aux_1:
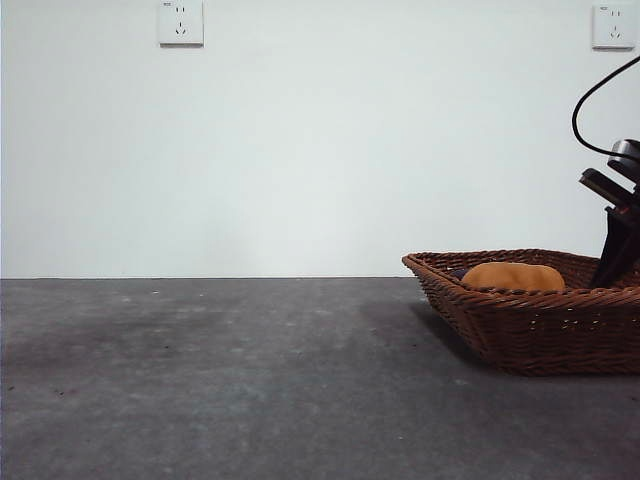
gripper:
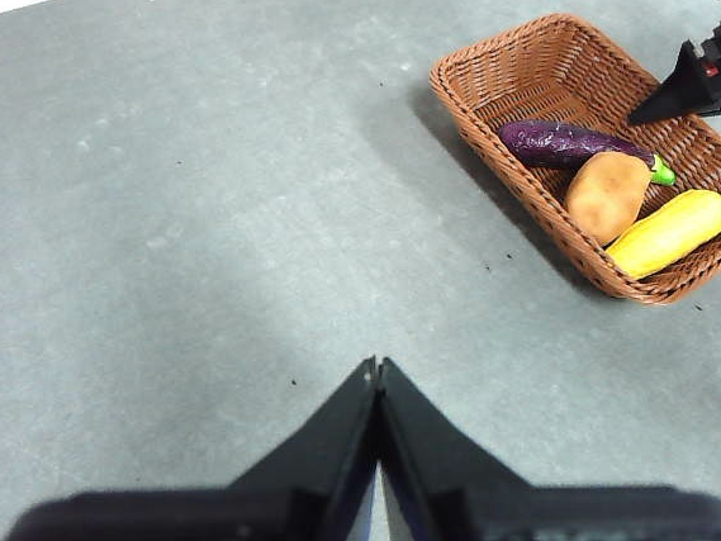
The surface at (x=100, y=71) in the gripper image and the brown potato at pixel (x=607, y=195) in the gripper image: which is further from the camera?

the surface at (x=100, y=71) in the gripper image

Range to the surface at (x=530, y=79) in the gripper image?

61.6 cm

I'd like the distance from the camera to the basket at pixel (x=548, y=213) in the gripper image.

46.1 cm

